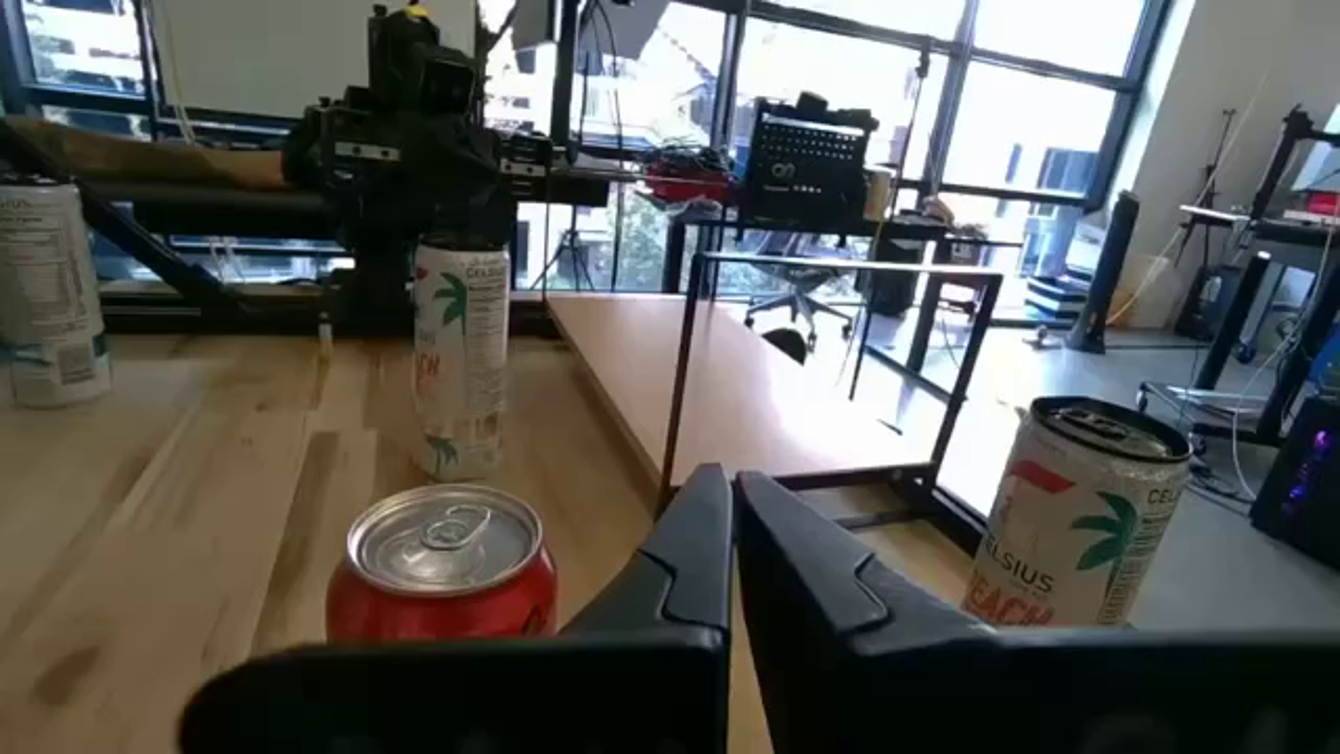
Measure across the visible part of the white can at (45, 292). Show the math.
Actual size: about 15.1 cm
Endpoints: (27, 180), (63, 403)
Size in pixels = sqrt((63 - 27)^2 + (403 - 180)^2) = 226 px
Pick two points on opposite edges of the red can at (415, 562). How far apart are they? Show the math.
Actual size: about 5.6 cm
Endpoints: (339, 566), (550, 557)
Size in pixels = sqrt((550 - 339)^2 + (566 - 557)^2) = 211 px
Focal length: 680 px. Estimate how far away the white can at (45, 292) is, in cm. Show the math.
Depth = focal length * actual size / size in pixels = 680 * 15.1 / 226 = 45.4 cm
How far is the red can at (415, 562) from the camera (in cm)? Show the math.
Depth = focal length * actual size / size in pixels = 680 * 5.6 / 211 = 18.0 cm
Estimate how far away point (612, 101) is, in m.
3.229
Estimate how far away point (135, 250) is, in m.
0.597
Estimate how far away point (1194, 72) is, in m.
4.191
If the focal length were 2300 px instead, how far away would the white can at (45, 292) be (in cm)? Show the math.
Depth = focal length * actual size / size in pixels = 2300 * 15.1 / 226 = 153.7 cm
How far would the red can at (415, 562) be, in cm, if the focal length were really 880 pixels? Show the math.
Depth = focal length * actual size / size in pixels = 880 * 5.6 / 211 = 23.4 cm
